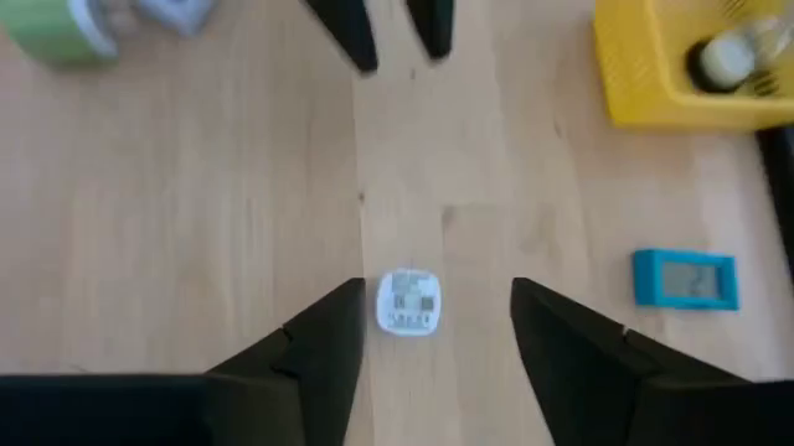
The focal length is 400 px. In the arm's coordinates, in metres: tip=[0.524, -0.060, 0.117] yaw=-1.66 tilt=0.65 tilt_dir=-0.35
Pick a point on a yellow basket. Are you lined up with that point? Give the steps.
Yellow basket: at (649, 30)
Going straight down, the gripper lands at: (390, 309)
Offset right in the picture ≈ 0.138 m
Offset up in the picture ≈ 0.151 m
Picture right, in the arm's axes = (cos(yaw), sin(yaw)) = (cos(-1.66), sin(-1.66)) = (-0.089, -0.996)
Picture up, in the arm's axes = (-sin(yaw), cos(yaw)) = (0.996, -0.089)
Move = offset right · picture right + offset up · picture up = 0.138 · (-0.089, -0.996) + 0.151 · (0.996, -0.089) = (0.138, -0.151) m
New position = tip + move = (0.524, -0.060) + (0.138, -0.151) = (0.662, -0.211) m
Distance to move = √(0.138² + (-0.151)²) = 0.205 m
Lined up (within 0.02 m)? 0.205 ≥ 0.02, so no
